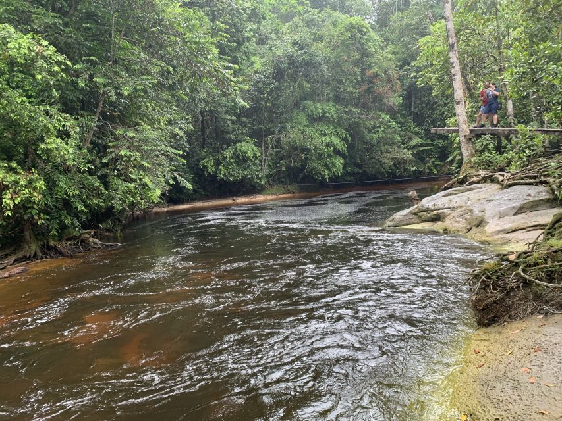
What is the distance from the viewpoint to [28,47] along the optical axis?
7.94 metres

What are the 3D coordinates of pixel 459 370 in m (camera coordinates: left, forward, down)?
(-1.61, 3.25, 1.45)

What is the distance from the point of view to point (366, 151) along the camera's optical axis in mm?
32031

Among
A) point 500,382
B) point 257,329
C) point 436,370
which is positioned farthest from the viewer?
point 257,329

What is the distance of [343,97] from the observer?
31.2 meters

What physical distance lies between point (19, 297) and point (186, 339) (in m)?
4.11

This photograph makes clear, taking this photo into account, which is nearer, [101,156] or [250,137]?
[101,156]

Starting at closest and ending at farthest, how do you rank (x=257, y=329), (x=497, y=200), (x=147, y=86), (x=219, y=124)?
(x=257, y=329) → (x=497, y=200) → (x=147, y=86) → (x=219, y=124)

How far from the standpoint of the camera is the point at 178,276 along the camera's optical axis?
718 cm

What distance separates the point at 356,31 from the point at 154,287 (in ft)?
92.0

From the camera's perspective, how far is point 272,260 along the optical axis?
26.4 ft

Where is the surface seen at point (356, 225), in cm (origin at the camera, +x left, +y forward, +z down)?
(-252, 1200, 52)

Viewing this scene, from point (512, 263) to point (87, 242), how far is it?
10867 millimetres

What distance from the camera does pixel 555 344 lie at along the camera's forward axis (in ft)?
9.80

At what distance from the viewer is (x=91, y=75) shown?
1143 cm

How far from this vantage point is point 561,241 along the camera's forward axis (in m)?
4.27

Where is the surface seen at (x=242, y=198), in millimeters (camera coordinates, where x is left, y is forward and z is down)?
(2887, 26797, -905)

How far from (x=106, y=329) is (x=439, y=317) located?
431 cm

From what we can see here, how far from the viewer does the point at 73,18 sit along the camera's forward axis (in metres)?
11.3

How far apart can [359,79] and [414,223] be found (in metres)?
22.3

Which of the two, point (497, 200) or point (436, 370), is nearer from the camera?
point (436, 370)

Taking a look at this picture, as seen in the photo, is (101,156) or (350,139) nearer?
(101,156)

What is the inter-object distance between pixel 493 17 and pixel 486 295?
1289 cm
